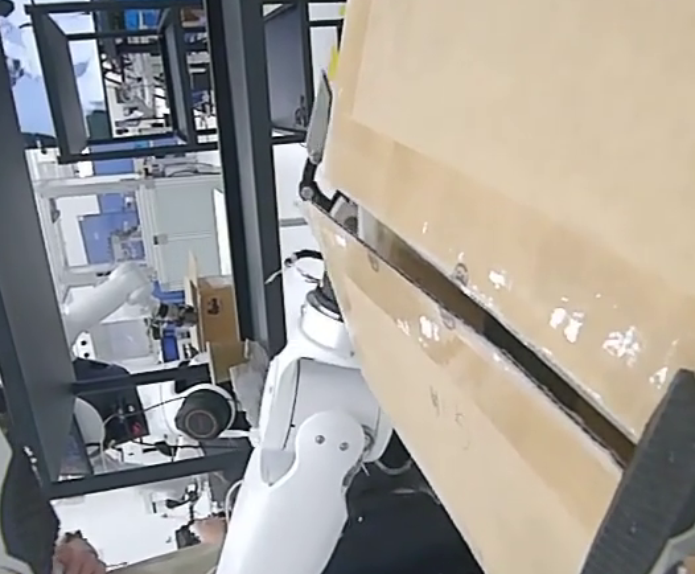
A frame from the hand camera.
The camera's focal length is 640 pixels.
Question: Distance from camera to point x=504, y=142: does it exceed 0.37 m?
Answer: no

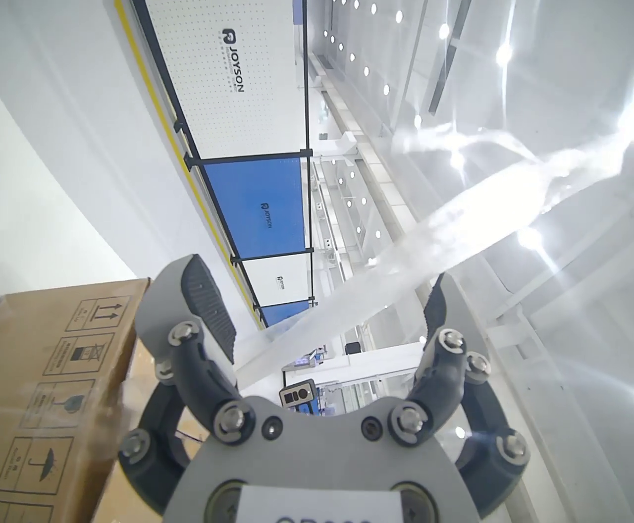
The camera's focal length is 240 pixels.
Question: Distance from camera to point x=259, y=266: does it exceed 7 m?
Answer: no

